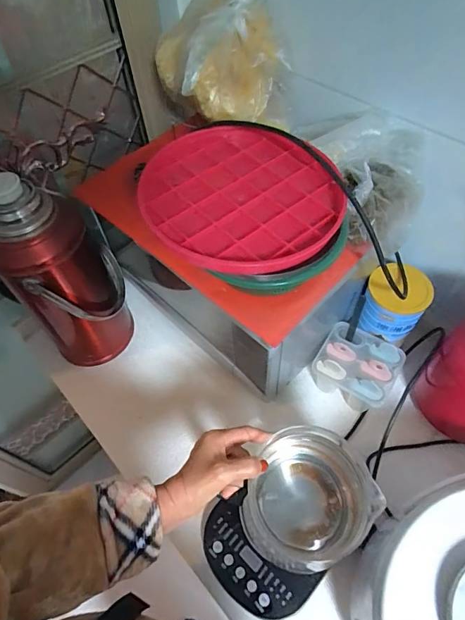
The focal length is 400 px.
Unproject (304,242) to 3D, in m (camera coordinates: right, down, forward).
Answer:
(0.082, -0.078, 0.459)

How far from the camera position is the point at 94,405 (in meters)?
0.747

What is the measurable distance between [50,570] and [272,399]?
0.443 metres

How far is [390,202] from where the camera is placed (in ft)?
1.808

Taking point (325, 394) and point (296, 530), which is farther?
point (325, 394)

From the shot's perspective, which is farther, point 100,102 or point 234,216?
point 100,102

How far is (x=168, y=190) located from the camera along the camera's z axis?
49.3 centimetres

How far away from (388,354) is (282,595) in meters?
0.389

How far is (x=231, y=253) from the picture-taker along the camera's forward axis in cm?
44.7

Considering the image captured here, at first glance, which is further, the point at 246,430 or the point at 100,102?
the point at 100,102

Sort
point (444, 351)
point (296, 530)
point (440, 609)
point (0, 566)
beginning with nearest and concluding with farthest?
point (0, 566) → point (440, 609) → point (296, 530) → point (444, 351)

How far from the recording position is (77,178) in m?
0.763

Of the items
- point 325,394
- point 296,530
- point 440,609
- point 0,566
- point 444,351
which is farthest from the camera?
point 325,394

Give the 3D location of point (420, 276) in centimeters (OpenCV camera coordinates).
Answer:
(31.7, -5.7, 67.5)

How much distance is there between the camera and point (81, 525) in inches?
14.89

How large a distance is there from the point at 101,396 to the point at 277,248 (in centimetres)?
48.8

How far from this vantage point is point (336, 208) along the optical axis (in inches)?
19.31

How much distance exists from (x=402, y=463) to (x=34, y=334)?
28.44 inches

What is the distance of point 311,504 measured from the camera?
1.749 feet

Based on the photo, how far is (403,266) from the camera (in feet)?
2.243

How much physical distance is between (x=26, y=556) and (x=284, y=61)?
28.14 inches

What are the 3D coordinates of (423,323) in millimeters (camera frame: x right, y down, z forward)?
(353, 24, 747)

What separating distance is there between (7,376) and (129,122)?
1220 millimetres
